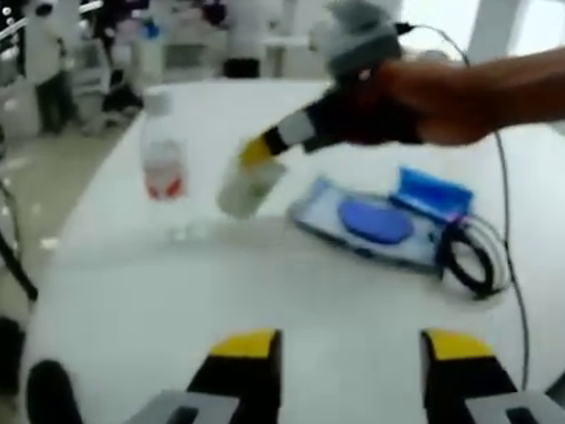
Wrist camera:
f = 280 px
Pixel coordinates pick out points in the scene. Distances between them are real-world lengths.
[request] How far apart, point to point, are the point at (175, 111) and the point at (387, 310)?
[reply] ~72.1 centimetres
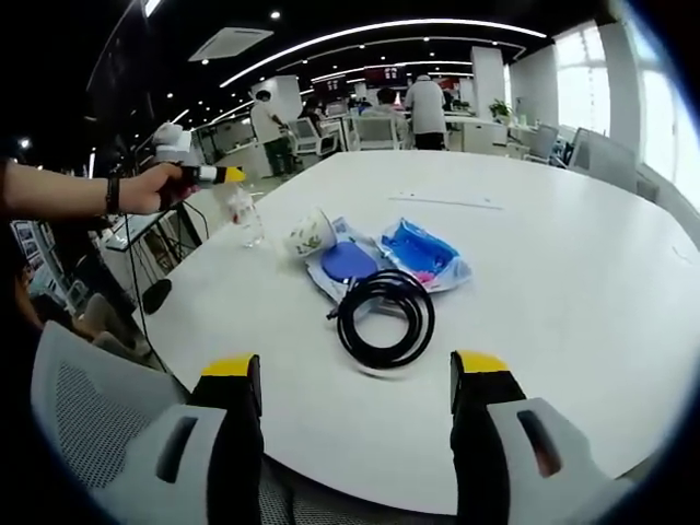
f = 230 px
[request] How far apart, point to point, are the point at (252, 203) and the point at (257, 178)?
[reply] ~432.6 centimetres
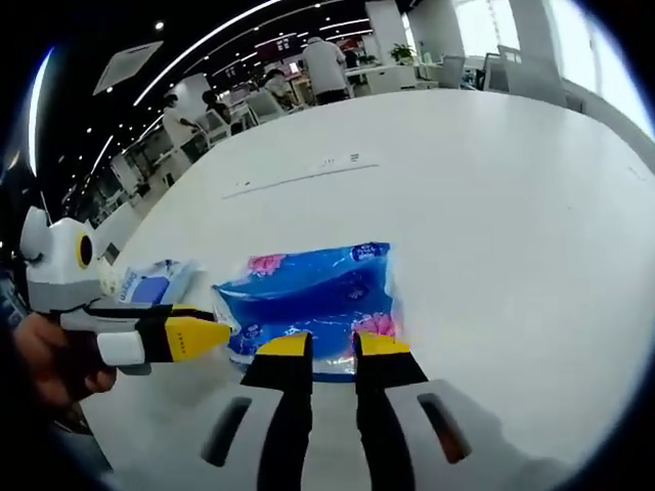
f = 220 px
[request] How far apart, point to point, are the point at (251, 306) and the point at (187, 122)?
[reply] ~357.2 centimetres
